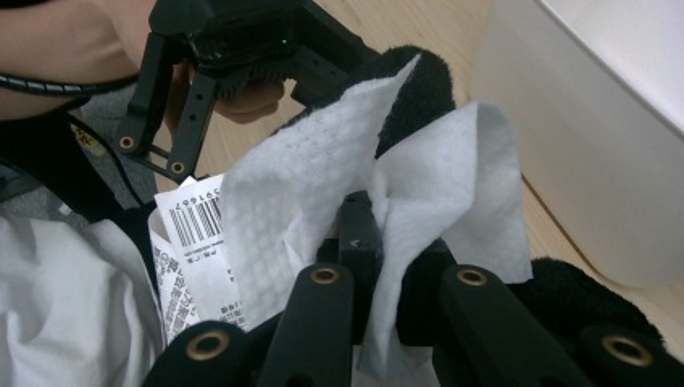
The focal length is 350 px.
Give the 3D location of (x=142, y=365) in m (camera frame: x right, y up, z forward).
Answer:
(-0.193, -0.166, 0.337)

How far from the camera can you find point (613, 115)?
205mm

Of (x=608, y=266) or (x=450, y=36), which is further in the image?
(x=450, y=36)

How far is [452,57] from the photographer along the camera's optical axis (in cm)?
40.3

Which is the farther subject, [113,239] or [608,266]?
[113,239]

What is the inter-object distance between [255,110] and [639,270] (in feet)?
0.90

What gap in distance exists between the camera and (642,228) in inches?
8.61

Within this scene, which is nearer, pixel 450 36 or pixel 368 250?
pixel 368 250

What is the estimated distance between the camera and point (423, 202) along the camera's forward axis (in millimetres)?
91

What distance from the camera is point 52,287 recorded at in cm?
34.7

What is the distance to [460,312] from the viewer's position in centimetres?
6.1

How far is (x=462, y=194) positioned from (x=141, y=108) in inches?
5.47

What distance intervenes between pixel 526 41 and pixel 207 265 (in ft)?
0.84

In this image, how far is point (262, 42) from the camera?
16.4 centimetres

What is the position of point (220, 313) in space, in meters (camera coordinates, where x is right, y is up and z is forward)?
(-0.047, -0.047, 0.136)

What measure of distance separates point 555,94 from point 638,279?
142 mm

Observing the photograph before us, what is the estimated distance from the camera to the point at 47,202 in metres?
1.13

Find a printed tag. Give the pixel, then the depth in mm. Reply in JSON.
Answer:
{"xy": [197, 242], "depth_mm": 146}
